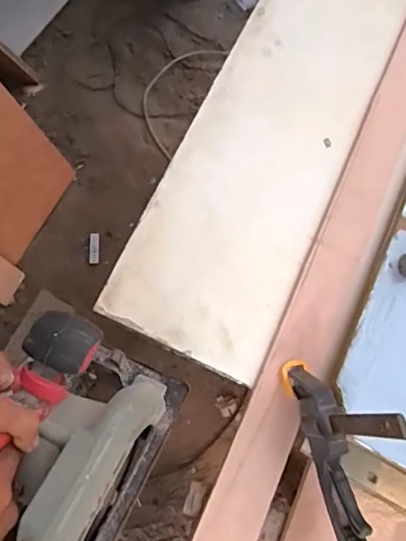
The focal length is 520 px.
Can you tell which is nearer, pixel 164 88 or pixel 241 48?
pixel 241 48

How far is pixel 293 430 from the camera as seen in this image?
61.7 cm

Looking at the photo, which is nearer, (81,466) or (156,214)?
(81,466)

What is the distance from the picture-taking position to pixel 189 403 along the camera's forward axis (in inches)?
48.86

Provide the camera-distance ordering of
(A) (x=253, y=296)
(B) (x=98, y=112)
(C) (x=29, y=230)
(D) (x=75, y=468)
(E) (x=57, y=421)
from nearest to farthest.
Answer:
1. (D) (x=75, y=468)
2. (E) (x=57, y=421)
3. (A) (x=253, y=296)
4. (C) (x=29, y=230)
5. (B) (x=98, y=112)

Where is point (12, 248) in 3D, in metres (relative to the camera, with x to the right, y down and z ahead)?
(-0.462, -0.054, 1.249)

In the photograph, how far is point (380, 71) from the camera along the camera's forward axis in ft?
2.575

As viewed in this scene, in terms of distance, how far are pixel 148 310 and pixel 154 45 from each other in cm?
109.9

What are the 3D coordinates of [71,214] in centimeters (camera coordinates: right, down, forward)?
(-34.5, -14.7, 135.1)

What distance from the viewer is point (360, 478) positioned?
63.4cm

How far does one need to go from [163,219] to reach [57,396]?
31.8 centimetres

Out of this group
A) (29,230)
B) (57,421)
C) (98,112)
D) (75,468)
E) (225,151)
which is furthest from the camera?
(98,112)

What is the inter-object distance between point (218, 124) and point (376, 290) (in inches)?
12.64

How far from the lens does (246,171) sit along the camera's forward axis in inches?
28.97

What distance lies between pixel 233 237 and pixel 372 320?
20.5cm

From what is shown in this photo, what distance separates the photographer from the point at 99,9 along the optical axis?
151.0 cm

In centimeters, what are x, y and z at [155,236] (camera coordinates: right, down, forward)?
(-6.5, -4.7, 70.1)

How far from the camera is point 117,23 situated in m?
1.507

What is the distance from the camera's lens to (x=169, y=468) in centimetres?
118.4

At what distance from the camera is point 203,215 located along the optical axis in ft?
2.337

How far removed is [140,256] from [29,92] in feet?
3.186

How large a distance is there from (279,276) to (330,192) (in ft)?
0.470

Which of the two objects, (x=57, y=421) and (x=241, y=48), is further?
(x=241, y=48)
